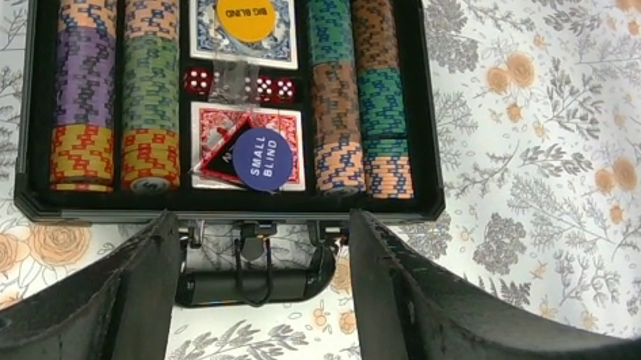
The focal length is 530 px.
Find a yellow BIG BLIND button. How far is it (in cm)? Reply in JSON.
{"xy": [244, 8], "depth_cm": 41.3}
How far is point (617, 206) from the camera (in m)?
0.595
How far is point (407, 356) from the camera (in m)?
0.087
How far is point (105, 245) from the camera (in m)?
0.372
